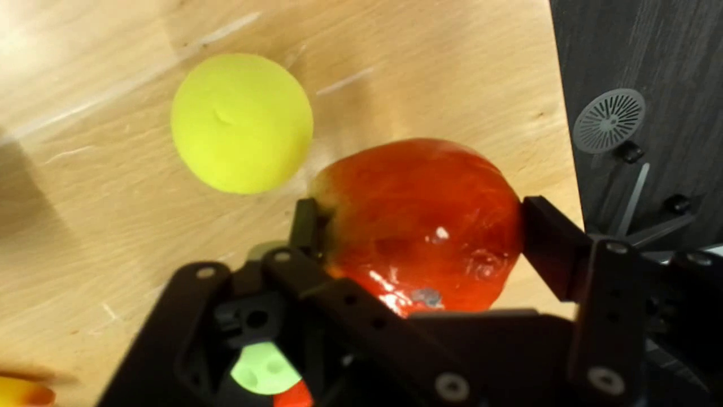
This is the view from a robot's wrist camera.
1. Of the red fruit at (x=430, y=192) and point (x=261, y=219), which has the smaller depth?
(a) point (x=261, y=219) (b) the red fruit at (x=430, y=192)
(b)
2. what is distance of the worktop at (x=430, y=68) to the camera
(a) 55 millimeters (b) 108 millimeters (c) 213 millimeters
(c)
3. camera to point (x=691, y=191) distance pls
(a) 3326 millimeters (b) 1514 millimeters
(b)
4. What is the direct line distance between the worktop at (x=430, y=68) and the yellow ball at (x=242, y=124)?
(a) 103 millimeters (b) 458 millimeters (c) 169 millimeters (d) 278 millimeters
(a)
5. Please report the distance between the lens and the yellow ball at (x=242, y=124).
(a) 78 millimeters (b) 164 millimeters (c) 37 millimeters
(b)
